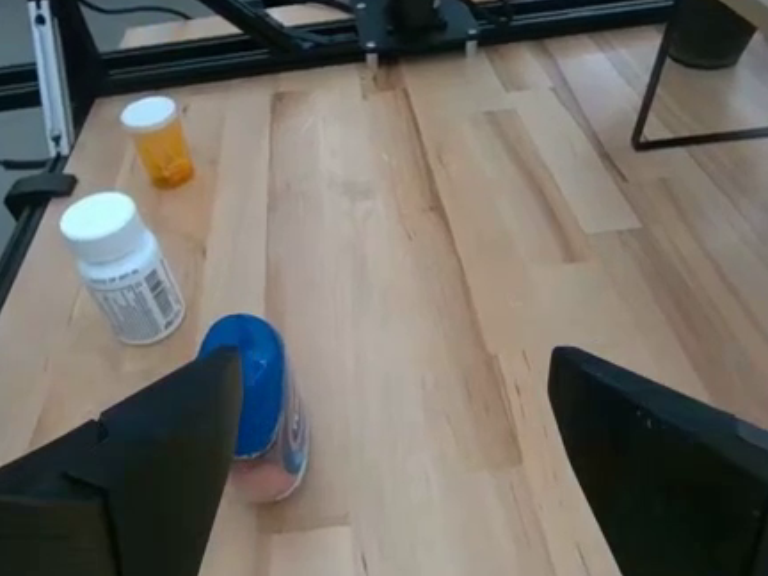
Input: Under 35 cm from my fingertips to the blue-lidded bottle at x=271, y=450? True or false?
Output: True.
